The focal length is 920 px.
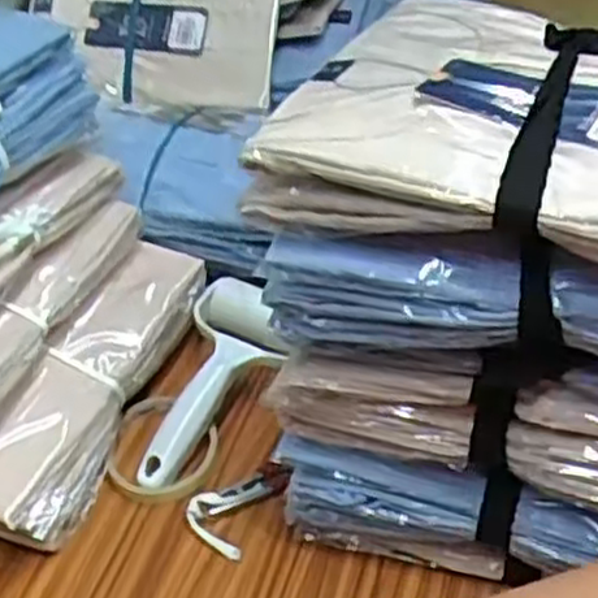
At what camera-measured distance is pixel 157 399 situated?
2.243 ft

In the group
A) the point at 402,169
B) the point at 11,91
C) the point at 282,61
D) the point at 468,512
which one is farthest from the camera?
the point at 282,61

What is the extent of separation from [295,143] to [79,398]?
0.285 meters

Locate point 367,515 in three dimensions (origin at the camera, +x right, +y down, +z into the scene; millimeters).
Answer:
(41, 131, 558)

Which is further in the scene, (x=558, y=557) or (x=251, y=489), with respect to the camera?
(x=251, y=489)

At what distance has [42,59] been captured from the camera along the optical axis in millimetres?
629

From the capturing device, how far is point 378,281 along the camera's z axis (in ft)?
1.465

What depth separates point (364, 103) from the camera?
458mm

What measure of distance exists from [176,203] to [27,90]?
168 mm

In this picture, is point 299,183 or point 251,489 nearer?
point 299,183

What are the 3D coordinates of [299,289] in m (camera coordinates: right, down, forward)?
(0.000, -0.005, 0.465)

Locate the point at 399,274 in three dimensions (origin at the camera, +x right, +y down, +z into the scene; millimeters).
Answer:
(48, -12, 443)

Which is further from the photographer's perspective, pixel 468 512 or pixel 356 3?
pixel 356 3

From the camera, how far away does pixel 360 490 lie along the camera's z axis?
0.549 m

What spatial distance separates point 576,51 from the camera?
1.577 feet

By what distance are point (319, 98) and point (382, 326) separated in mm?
121

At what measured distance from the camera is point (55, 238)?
64.1 centimetres

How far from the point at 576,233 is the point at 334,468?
223 millimetres

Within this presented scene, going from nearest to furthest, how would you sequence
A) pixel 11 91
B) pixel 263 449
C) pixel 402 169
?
1. pixel 402 169
2. pixel 11 91
3. pixel 263 449

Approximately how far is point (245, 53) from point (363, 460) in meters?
0.446

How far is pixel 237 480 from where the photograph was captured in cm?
64.3

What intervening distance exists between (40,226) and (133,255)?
0.104 meters

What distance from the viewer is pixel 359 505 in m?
0.554
